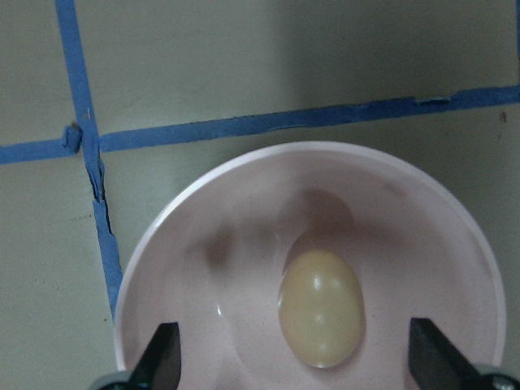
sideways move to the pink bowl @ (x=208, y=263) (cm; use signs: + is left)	+4.1
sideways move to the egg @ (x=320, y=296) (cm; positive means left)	-1.5
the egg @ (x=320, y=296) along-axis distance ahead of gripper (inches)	0.6
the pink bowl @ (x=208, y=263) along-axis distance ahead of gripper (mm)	39
